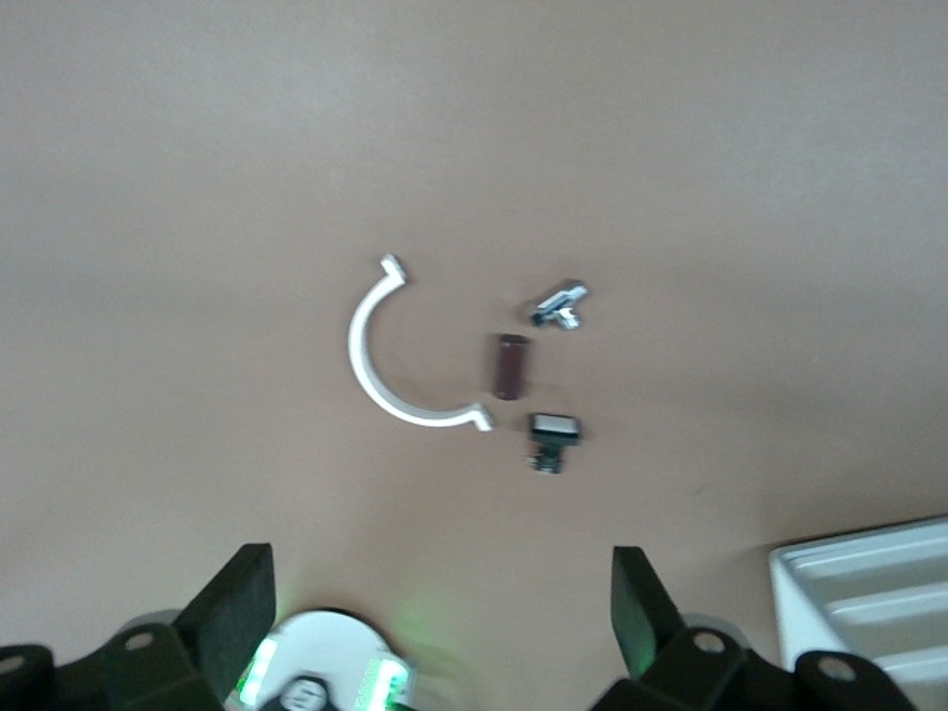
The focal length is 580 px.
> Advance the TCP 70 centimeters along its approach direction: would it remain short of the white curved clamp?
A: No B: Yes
A
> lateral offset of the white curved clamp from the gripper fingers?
right: 0.7 centimeters
